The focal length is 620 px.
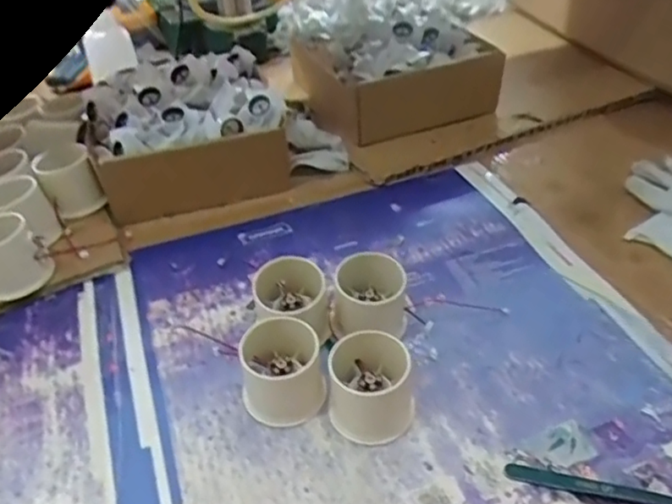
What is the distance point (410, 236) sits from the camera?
0.54m

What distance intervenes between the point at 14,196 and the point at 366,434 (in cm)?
36.9

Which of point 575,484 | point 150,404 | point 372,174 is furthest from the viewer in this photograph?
point 372,174

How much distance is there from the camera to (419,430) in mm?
400

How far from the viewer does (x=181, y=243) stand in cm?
55.2

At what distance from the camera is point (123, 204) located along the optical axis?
576 mm

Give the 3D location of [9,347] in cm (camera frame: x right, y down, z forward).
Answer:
(-25.0, 7.3, 47.5)

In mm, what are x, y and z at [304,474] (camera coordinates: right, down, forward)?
(-20, 138, 382)

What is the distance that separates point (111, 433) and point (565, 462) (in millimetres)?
291

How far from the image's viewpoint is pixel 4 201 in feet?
1.75

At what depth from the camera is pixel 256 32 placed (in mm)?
844

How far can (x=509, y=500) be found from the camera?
1.185 ft

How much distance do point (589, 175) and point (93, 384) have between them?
482mm

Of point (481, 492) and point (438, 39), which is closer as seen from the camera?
point (481, 492)

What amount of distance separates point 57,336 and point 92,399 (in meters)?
0.08

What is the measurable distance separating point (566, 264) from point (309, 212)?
230 millimetres

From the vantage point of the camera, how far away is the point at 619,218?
0.56m

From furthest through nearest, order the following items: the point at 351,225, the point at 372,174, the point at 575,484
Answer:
the point at 372,174 > the point at 351,225 > the point at 575,484

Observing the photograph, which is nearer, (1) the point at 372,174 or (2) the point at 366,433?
(2) the point at 366,433

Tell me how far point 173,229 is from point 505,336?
31.3 centimetres

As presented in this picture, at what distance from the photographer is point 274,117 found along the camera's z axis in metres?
0.59

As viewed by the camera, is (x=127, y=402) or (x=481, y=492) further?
(x=127, y=402)

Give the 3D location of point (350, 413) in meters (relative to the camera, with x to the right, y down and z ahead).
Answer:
(0.010, 0.106, 0.405)
